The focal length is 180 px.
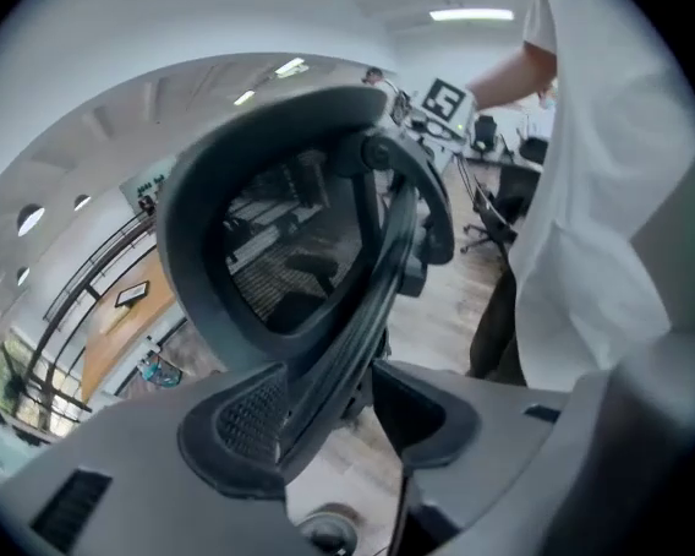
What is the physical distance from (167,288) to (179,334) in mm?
1301

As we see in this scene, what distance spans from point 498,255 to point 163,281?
8.334ft

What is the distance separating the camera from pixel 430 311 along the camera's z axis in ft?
4.068

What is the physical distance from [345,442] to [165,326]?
2.046 meters

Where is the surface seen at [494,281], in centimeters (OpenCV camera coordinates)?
(120.7, 2.5, 131.2)

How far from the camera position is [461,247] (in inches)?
62.93

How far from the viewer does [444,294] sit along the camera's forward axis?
4.314 ft

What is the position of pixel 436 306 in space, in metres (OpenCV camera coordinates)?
(0.635, 0.204, 1.257)

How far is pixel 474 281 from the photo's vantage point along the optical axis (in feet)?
4.435

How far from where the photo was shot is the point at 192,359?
49.19 inches

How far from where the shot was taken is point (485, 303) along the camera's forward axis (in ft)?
3.928

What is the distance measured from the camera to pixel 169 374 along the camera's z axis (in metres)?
1.006

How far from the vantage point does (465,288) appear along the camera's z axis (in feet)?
4.326

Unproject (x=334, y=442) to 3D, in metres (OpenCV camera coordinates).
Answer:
(-0.050, 0.868, 0.778)

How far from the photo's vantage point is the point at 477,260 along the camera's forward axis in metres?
1.493
